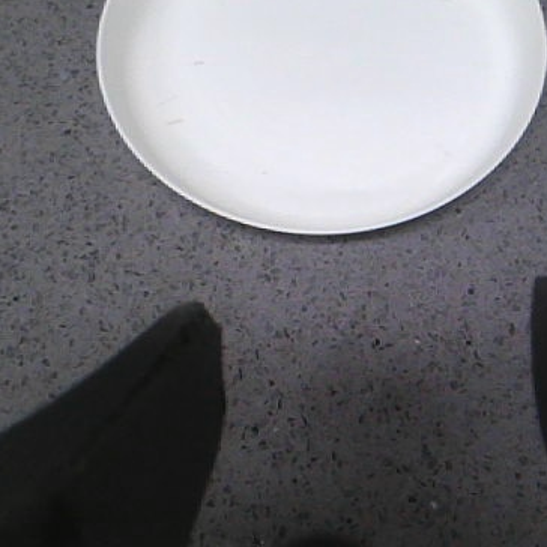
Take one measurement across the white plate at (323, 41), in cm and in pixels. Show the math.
Physical size ≈ 18.3 cm
Edge pixels: (98, 53), (546, 53)
Apparent size = 546 - 98 = 448 px
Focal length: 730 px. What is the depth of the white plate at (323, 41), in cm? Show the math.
Distance = focal length · physical size / apparent size = 730 · 18.3 / 448 = 29.8 cm
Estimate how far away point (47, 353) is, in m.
0.261
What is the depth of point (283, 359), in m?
0.262
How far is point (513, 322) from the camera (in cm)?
27.0
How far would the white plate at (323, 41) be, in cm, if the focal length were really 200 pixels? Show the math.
Distance = focal length · physical size / apparent size = 200 · 18.3 / 448 = 8.2 cm
